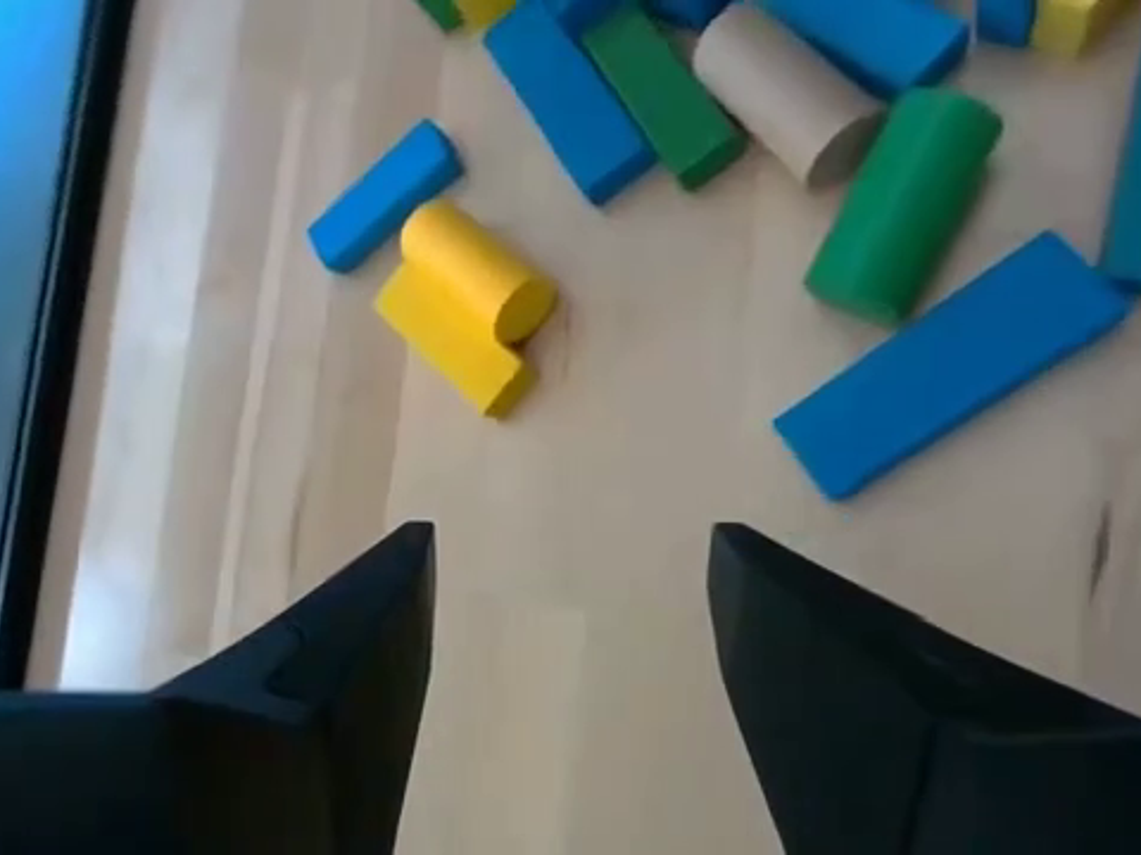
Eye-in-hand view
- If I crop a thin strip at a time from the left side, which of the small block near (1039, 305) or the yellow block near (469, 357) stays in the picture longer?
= the small block
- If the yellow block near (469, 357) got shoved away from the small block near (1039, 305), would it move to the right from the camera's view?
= no
